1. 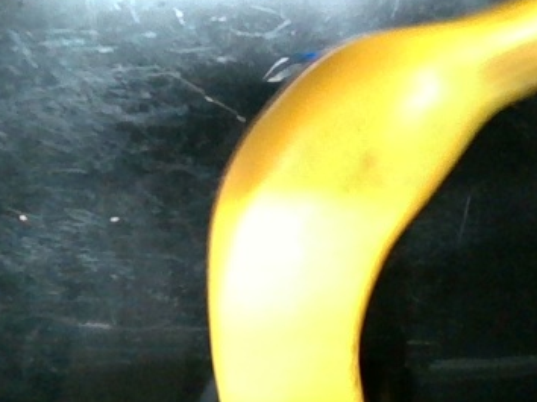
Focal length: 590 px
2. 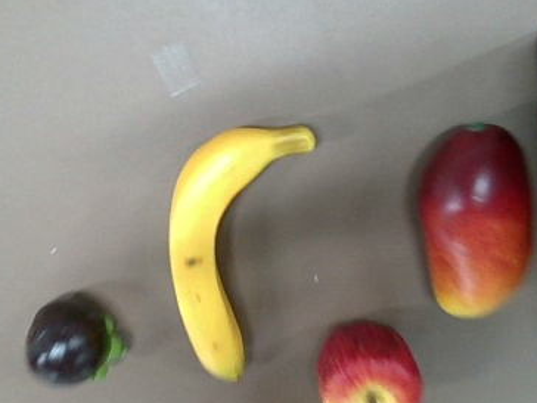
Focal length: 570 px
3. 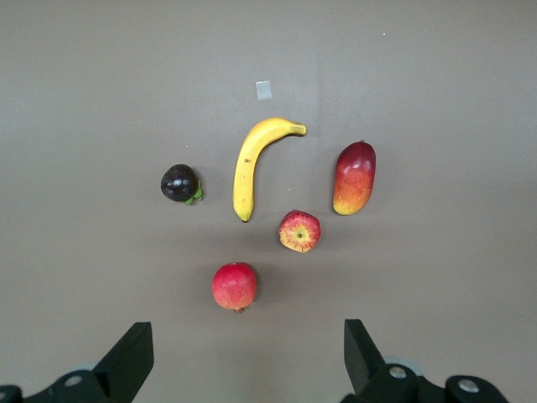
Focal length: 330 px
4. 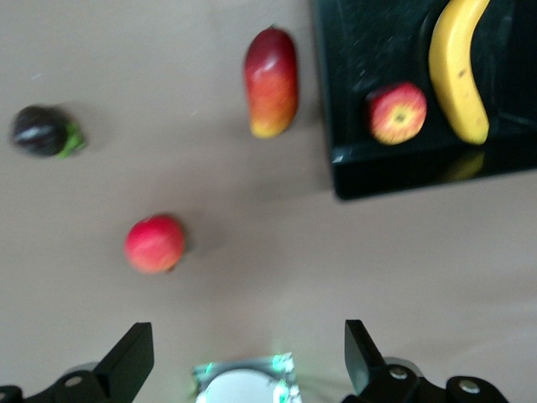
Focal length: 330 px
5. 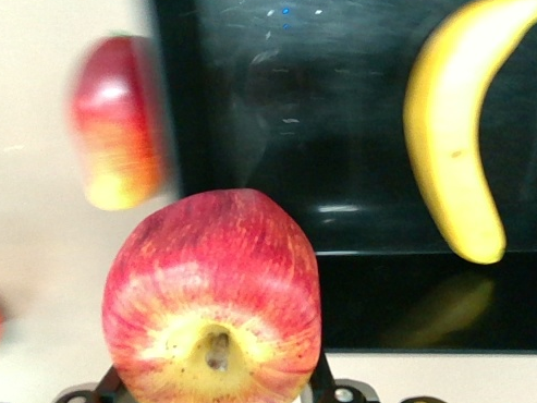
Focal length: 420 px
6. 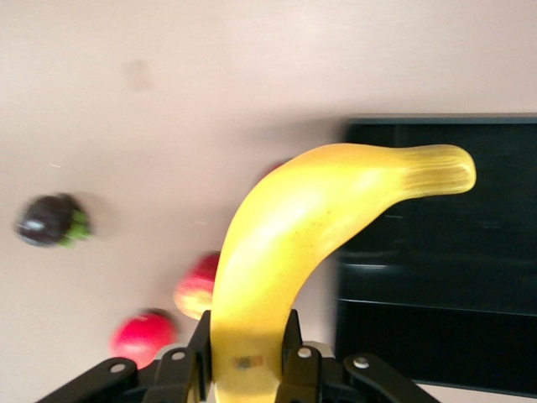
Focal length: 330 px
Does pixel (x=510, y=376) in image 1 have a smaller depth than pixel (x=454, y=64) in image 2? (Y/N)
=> Y
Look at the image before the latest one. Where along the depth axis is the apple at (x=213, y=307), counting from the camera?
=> Roughly 11.2 cm
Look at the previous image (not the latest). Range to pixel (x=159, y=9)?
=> Roughly 19.9 cm
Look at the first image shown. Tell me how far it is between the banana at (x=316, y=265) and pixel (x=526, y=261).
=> Roughly 6.4 cm
